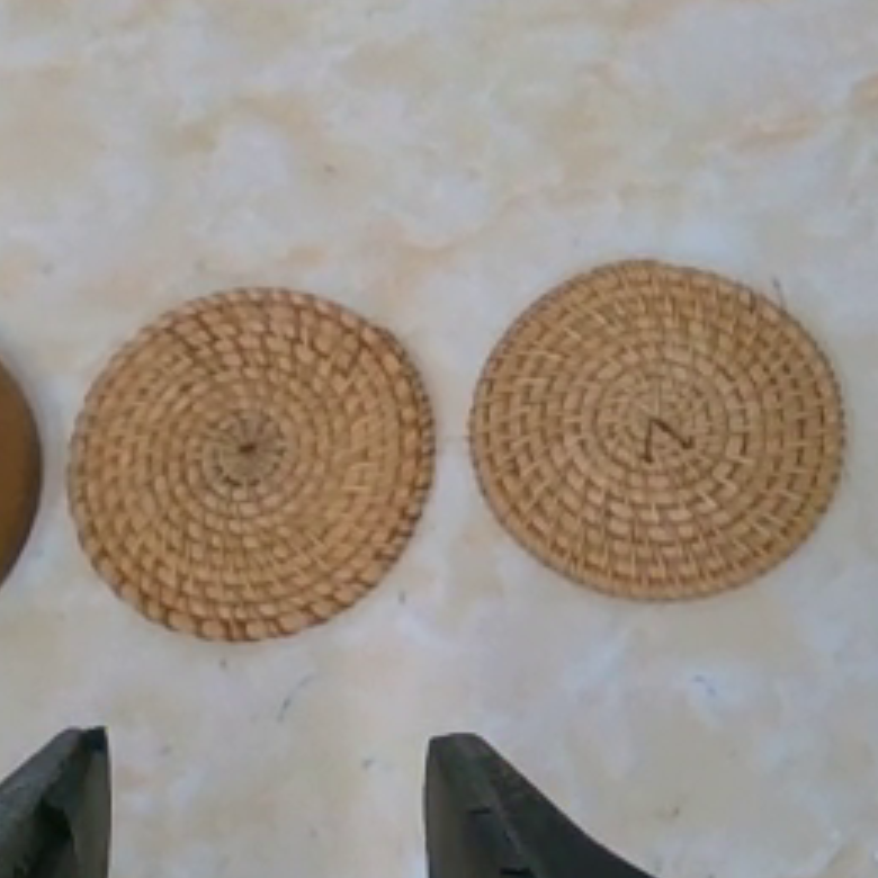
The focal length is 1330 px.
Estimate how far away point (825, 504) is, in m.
0.349
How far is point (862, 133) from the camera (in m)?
0.378
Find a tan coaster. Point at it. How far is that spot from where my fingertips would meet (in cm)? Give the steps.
Where the fingertips would meet: pixel (266, 761), depth ~ 14.9 cm
Tan coaster: pixel (251, 460), depth ~ 38.0 cm
Ahead = object depth - fingertip depth = 38.0 - 14.9 = 23.1 cm
Right of the fingertips ~ -1.0 cm
Down from the fingertips ~ -5.5 cm
Distance = sqrt(ahead**2 + right**2 + down**2) = sqrt(23.1**2 + (-1.0)**2 + (-5.5)**2) = 23.8 cm
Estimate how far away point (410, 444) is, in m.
0.373
